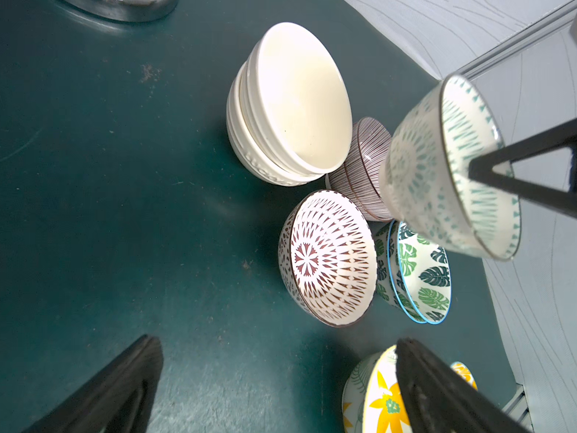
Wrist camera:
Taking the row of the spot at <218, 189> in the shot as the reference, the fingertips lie below it.
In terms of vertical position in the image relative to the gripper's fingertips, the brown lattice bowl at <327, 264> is further up.
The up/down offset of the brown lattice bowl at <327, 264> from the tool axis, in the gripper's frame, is 76 mm down.
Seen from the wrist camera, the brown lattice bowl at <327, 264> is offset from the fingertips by 51 mm right.
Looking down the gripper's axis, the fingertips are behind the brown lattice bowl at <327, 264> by 147 mm.
